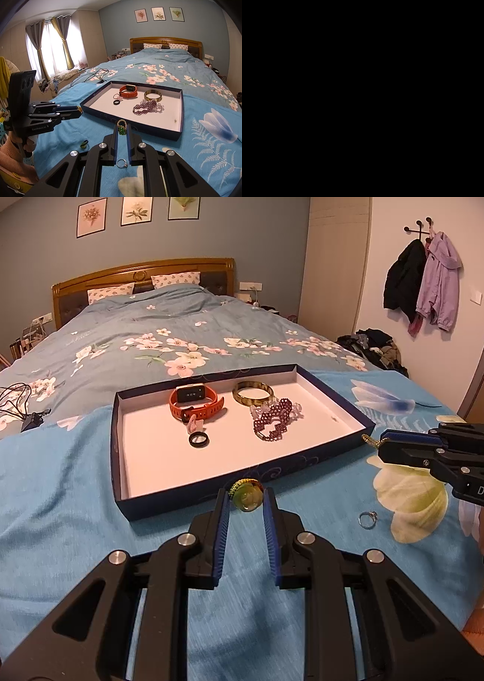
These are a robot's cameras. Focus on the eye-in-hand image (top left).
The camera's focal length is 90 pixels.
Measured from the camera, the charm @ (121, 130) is 13 centimetres away.
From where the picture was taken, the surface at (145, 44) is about 177 centimetres away.
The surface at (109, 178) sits 13 centimetres from the camera.
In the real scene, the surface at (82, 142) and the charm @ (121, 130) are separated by 12 centimetres, point to point.
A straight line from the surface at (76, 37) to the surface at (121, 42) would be 133 centimetres long.
